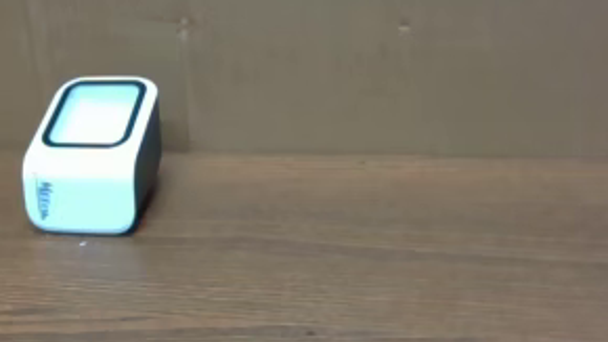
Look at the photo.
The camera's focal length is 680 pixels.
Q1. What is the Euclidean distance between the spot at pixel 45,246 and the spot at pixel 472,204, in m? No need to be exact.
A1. Approximately 0.33m.

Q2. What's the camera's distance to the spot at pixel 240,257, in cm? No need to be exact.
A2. I'd estimate 49cm.

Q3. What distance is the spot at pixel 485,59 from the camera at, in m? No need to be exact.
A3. Maybe 0.61m.

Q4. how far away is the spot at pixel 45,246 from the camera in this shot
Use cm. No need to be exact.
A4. I'd estimate 50cm.

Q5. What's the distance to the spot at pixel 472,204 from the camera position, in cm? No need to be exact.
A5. That's 56cm.

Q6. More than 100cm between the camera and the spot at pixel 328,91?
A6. No

